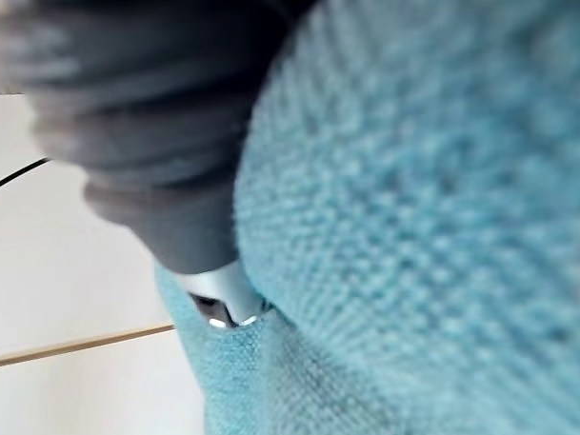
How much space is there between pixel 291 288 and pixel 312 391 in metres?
0.030

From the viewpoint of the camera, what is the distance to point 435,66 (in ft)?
0.164

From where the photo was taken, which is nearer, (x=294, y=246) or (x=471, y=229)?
(x=471, y=229)

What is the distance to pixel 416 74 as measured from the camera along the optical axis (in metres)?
0.052

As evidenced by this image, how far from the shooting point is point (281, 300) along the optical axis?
0.273ft

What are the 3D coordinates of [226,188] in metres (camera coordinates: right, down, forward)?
(-0.017, -0.008, 0.077)

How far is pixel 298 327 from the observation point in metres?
0.084

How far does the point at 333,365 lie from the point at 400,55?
7.5cm

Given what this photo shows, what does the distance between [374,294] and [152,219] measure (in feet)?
0.197

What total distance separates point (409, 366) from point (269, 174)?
55 mm

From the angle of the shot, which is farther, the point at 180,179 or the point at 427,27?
the point at 180,179

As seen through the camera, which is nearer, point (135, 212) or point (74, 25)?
point (74, 25)

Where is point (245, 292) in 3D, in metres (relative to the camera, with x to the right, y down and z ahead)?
(-0.015, 0.025, 0.095)

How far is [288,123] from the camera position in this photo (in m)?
0.065

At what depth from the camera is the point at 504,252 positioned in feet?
0.163

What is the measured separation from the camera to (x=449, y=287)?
0.054 m

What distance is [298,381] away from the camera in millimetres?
81

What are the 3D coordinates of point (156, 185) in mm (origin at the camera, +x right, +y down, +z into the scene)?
(-35, -8, 75)

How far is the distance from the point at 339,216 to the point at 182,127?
4.0 cm

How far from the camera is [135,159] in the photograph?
0.069 meters

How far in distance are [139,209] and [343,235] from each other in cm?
5.3
